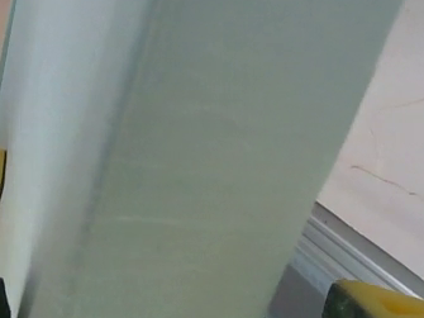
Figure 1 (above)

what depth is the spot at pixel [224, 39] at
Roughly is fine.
About 67 millimeters
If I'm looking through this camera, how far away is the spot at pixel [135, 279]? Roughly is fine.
About 80 millimeters
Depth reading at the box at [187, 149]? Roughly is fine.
About 73 millimeters
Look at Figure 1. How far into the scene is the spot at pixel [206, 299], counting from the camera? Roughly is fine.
About 87 millimeters
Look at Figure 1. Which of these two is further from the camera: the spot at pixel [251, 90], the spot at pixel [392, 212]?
The spot at pixel [392, 212]
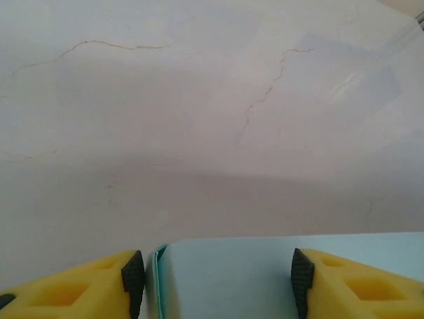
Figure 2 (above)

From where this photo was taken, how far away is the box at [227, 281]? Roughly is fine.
About 90 millimeters
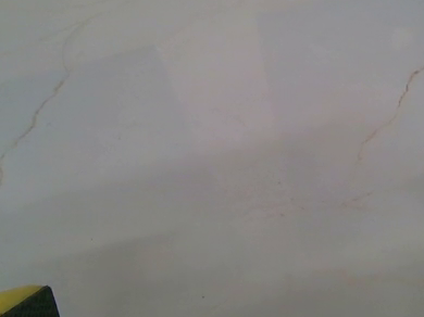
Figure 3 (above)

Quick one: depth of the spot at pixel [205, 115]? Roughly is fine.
About 224 millimeters
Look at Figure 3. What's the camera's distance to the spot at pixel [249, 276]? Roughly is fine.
About 160 millimeters
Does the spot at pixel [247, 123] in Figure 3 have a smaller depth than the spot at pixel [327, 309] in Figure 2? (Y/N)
N
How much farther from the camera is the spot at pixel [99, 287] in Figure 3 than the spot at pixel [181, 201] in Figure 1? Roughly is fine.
98 millimeters
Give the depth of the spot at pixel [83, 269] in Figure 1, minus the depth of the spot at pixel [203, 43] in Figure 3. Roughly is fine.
-194 millimeters
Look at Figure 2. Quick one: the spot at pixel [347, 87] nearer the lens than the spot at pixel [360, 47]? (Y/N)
Y
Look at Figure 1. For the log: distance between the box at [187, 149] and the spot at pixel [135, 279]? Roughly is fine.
About 24 millimeters
